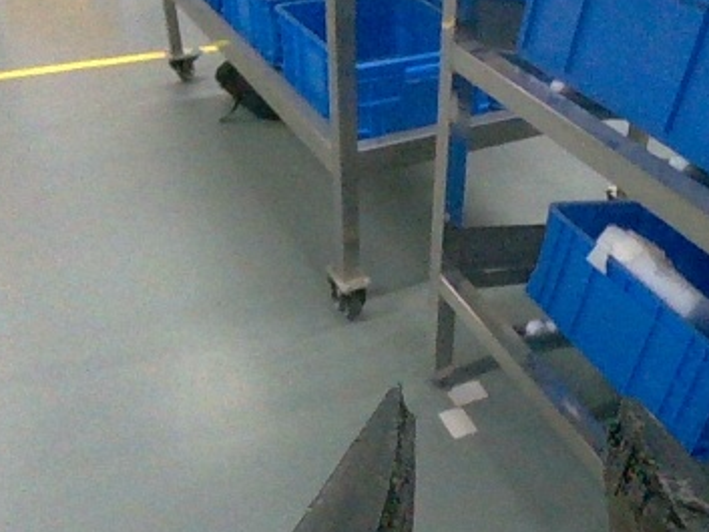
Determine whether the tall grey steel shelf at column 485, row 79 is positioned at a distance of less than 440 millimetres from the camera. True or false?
false
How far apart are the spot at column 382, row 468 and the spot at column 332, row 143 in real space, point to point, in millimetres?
It's about 1451 millimetres.
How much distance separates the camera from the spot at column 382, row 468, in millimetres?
84 millimetres, roughly.
